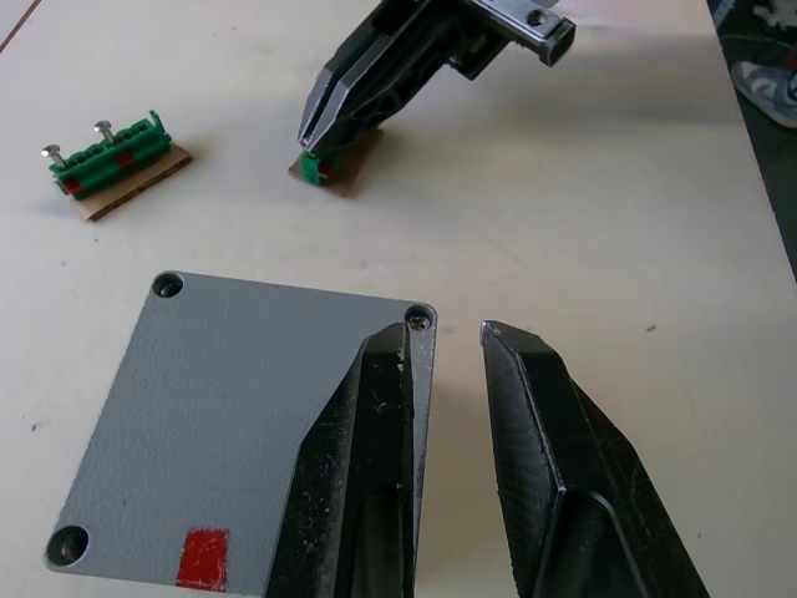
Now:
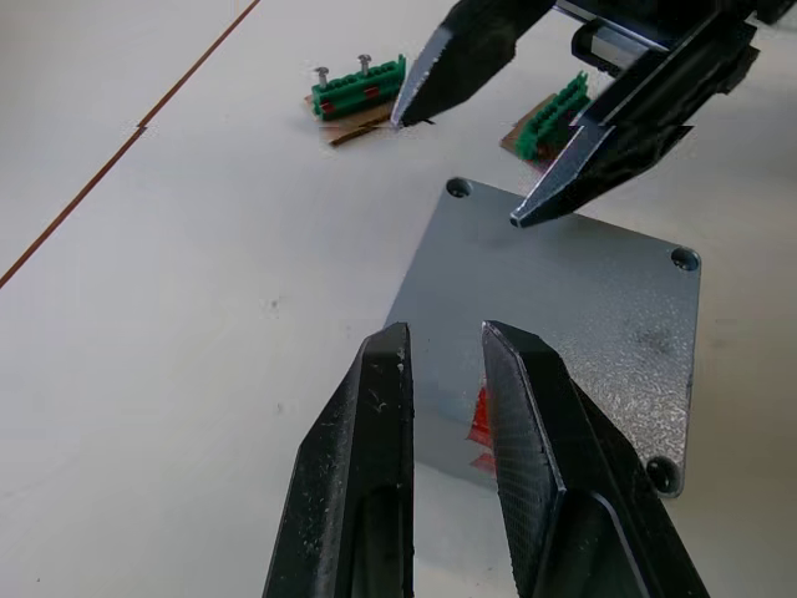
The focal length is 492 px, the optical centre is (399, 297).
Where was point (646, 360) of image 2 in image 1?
hidden
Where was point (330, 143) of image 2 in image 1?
[88, 219]
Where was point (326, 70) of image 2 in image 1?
[58, 147]
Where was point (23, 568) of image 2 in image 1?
out of view
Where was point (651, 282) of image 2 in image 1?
hidden
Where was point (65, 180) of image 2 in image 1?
out of view
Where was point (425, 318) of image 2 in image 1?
[126, 457]
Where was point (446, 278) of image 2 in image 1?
[151, 402]
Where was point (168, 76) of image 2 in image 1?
out of view
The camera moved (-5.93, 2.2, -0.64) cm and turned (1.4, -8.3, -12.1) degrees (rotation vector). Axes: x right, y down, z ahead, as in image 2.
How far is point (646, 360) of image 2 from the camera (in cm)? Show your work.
In image 1: hidden, so can't triangulate
Estimated depth ≈ 12.1 cm
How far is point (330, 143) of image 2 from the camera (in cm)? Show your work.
In image 1: (88, 219)
Lens distortion: small
With the camera's turn undone = (88, 219) rotated by (-1.4, 8.3, 12.1) degrees = (200, 185)
Parallax in x = 200 - 330 = -130 px
Pixels from centre = 200 - 399 = -199 px
Depth = (focal length · move right - pixels from centre · move ahead) / parallax = (492 · (-5.93) - (-199) · (-0.64)) / (-130) = (-2917.56 - 127.36) / (-130) = -3044.92 / (-130) = 23.4 cm
